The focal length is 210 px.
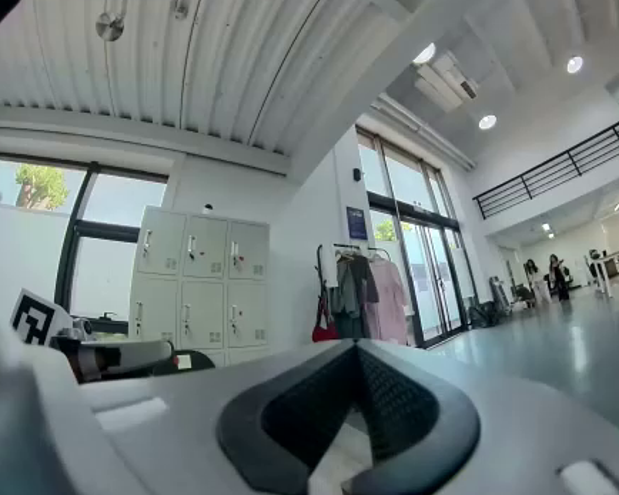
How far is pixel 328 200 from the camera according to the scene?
267.5 centimetres

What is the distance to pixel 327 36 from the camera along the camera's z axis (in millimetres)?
1156

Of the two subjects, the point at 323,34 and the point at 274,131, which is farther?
the point at 274,131

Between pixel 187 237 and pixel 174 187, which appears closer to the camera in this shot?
pixel 187 237

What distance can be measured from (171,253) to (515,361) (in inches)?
121.80

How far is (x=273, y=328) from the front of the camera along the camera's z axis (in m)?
1.908

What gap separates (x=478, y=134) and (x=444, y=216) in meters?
3.105

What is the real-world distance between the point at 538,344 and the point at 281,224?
3.267 m

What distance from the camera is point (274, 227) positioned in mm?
2240

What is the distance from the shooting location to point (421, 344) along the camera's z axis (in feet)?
9.530

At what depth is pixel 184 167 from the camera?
2.002 meters

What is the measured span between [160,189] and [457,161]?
7.040m

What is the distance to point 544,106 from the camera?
2.799m

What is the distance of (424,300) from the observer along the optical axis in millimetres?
3334

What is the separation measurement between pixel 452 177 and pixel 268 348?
6166mm

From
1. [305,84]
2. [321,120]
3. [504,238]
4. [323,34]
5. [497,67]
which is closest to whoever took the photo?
[323,34]

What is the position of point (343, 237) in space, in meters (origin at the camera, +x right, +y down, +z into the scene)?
(0.402, -0.120, 2.583)

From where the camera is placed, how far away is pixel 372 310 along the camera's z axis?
2.000m

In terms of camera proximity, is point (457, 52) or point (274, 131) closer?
point (274, 131)

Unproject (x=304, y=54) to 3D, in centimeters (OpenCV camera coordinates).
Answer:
(-11.2, -144.9, 131.1)

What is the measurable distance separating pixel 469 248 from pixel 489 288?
1.150 metres

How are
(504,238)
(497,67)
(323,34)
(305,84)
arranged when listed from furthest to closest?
(504,238) > (497,67) > (305,84) > (323,34)

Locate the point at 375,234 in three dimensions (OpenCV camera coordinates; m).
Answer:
(1.048, -0.202, 3.300)
